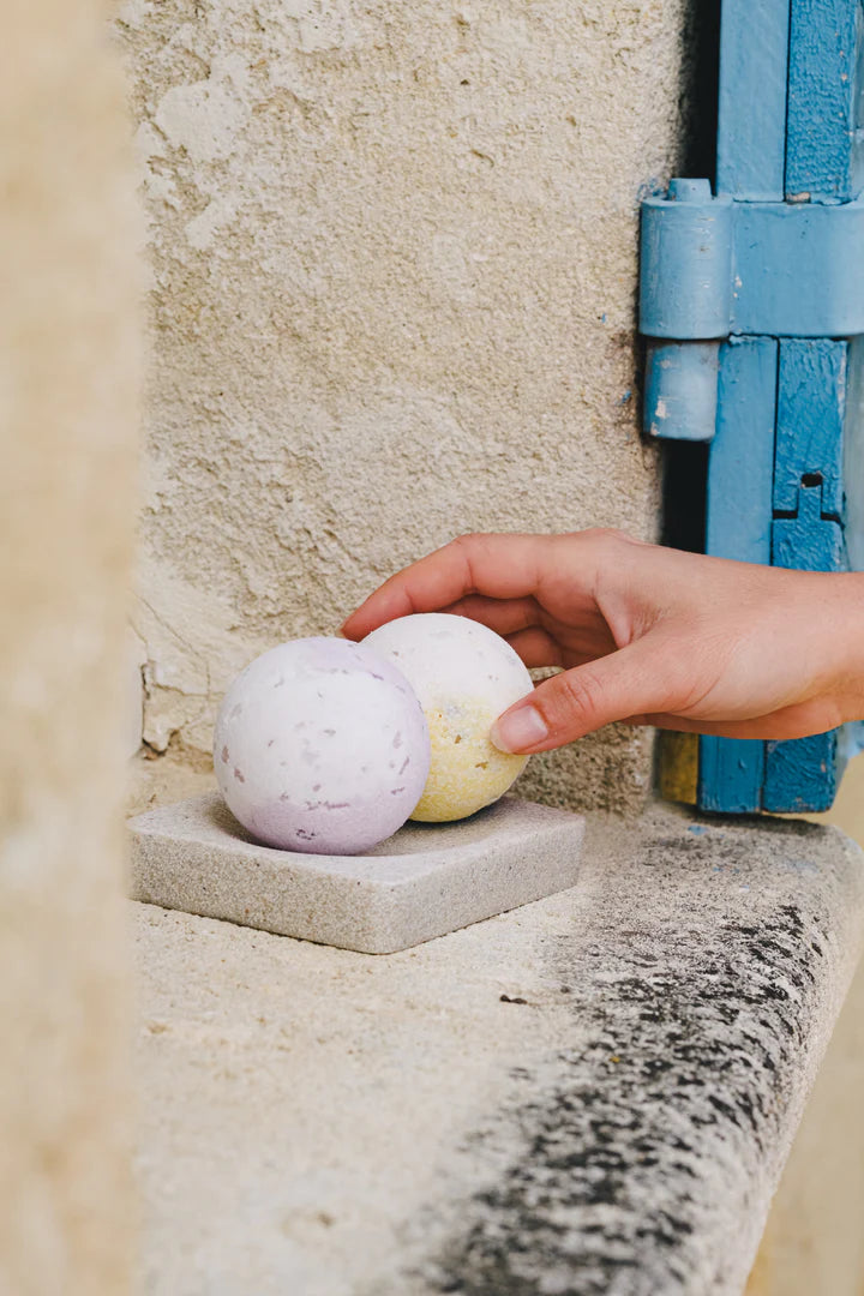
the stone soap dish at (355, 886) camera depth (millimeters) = 606
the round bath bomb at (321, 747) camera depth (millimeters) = 614
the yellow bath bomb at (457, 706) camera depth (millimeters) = 656
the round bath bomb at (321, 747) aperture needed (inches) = 2.6
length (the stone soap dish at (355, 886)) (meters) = 0.133
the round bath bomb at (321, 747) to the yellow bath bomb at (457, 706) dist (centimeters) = 5.9
